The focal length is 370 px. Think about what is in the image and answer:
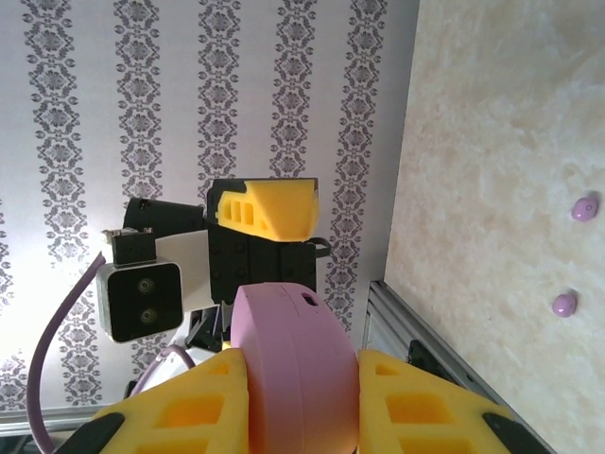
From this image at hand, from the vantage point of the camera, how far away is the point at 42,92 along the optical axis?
2.040 ft

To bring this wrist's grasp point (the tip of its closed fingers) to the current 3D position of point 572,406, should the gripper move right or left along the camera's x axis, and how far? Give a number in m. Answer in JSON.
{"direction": "right", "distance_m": 0.248}

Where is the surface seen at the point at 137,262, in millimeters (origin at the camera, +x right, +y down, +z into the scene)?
(-96, 18, 215)

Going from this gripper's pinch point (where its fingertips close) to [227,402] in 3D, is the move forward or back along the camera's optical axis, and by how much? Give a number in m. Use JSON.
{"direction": "back", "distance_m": 0.026}

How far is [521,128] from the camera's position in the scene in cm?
40.5

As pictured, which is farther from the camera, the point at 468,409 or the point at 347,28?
the point at 347,28

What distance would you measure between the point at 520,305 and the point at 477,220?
4.73 inches

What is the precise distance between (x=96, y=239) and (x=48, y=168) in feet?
0.487

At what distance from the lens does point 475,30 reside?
19.13 inches

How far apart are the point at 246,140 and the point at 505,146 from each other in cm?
44.8

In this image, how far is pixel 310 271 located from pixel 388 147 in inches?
22.74

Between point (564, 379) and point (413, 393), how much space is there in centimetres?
37.4

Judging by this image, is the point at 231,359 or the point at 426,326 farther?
the point at 426,326

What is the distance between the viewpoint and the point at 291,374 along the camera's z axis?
3.08 inches

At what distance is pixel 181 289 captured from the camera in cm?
23.5

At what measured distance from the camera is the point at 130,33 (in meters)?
0.625

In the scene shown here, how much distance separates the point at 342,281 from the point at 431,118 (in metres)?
0.387

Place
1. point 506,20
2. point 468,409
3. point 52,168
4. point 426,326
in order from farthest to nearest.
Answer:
point 52,168
point 426,326
point 506,20
point 468,409

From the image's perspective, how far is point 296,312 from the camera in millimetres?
91

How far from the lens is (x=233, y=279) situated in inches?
9.19

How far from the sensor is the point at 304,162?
73.9 cm

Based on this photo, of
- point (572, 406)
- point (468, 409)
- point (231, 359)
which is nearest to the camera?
point (468, 409)

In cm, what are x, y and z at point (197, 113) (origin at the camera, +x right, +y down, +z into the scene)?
(-19.3, -21.4, 67.9)

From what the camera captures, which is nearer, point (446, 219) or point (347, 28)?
point (446, 219)

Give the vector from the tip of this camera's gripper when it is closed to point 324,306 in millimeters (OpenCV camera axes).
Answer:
(5, -16, 3)

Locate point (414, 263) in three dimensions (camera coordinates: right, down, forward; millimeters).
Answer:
(192, 55, 637)

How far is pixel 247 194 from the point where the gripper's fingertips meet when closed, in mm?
107
